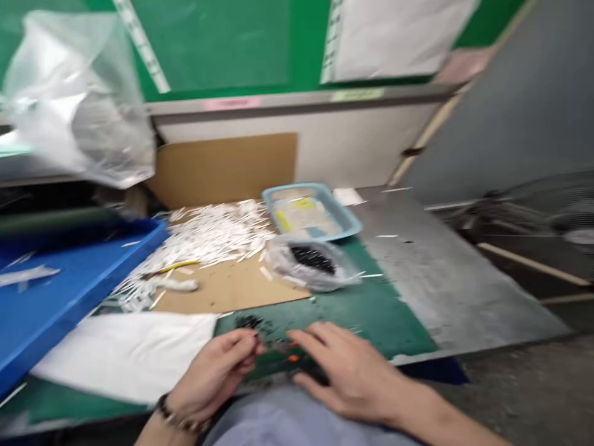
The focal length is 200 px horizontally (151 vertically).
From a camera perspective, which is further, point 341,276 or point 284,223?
point 284,223

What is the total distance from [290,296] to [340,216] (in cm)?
32.4

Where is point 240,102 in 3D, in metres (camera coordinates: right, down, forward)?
(-0.114, -0.321, 0.386)

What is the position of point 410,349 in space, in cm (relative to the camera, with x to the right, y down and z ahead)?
(21.6, 32.6, 40.6)

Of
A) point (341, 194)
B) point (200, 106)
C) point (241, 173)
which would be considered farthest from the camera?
point (341, 194)

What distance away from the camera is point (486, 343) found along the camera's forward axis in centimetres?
44.4

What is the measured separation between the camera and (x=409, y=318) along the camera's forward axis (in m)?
0.446

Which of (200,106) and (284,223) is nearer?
(200,106)

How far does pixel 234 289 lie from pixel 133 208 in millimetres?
366

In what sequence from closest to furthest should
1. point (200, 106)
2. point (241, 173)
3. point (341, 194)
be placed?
point (200, 106) < point (241, 173) < point (341, 194)

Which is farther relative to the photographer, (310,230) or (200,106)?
(310,230)

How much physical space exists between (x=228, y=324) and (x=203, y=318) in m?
0.055

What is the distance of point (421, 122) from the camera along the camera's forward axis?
574 mm

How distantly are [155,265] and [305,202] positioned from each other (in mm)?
509

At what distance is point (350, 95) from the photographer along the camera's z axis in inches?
17.02

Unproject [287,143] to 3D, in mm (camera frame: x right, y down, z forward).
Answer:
(-26, -263, 497)

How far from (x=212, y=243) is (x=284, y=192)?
32.6cm

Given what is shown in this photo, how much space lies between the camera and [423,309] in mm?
462

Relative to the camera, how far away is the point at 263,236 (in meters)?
0.564

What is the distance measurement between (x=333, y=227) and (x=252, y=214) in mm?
261

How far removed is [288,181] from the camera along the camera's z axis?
64.1cm

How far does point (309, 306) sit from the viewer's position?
1.446 feet

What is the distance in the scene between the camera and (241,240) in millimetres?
547
